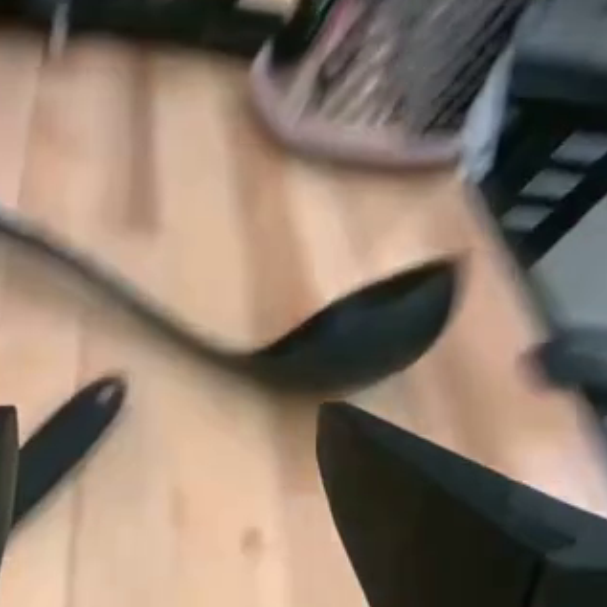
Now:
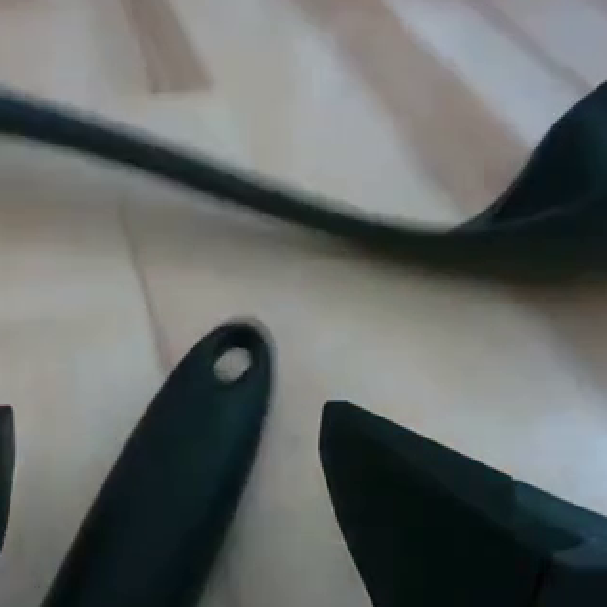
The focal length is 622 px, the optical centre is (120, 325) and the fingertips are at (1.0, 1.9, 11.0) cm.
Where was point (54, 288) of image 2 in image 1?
[40, 338]
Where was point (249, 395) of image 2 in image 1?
[107, 410]
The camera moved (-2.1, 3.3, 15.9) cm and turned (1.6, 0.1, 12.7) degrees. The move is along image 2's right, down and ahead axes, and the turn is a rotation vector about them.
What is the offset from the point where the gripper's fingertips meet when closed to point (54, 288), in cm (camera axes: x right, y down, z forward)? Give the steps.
Same point in image 1: (40, 338)
Lens distortion: small
Corrected for the turn = (40, 338) rotated by (-1.6, -0.1, -12.7) degrees = (46, 373)
Parallax in y = 373 - 288 = 85 px
Pixels from centre = 373 - 325 = 48 px
Depth = (focal length · move down - pixels from centre · move ahead) / parallax = (622 · 3.3 - 48 · 15.9) / 85 = (2052.6 - 763.2) / 85 = 1289.4 / 85 = 15.2 cm
Right of the camera = (x - centre x) · depth / focal length = (54 - 120) · 15.2 / 622 = -1.6 cm
Down from the camera = (y - centre y) · depth / focal length = (288 - 325) · 15.2 / 622 = -0.9 cm
From the fingertips = (right, down, depth) - fingertips = (-1.6, -0.9, 15.2) - (1.0, 1.9, 11.0) = (-2.6, -2.8, 4.2) cm
Between the fingers? no
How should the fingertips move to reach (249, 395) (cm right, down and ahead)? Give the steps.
Same point in image 1: (107, 410)
Lens distortion: small
Corrected for the turn = (107, 410) rotated by (-1.6, -0.1, -12.7) degrees = (127, 429)
Parallax in x = 127 - 249 = -122 px
Pixels from centre = 127 - 120 = 7 px
Depth = (focal length · move right - pixels from centre · move ahead) / parallax = (622 · (-2.1) - 7 · 15.9) / (-122) = (-1306.2 - 111.3) / (-122) = -1417.5 / (-122) = 11.6 cm
Right of the camera = (x - centre x) · depth / focal length = (249 - 120) · 11.6 / 622 = 2.4 cm
Down from the camera = (y - centre y) · depth / focal length = (395 - 325) · 11.6 / 622 = 1.3 cm
From the fingertips = (right, down, depth) - fingertips = (2.4, 1.3, 11.6) - (1.0, 1.9, 11.0) = (1.4, -0.6, 0.6) cm
Between the fingers? maybe
